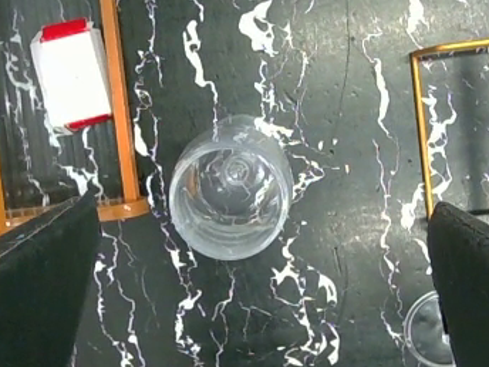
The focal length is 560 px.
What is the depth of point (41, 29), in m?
0.44
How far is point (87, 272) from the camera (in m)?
0.14
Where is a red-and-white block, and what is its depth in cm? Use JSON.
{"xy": [67, 50], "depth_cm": 42.2}
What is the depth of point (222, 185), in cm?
36.6
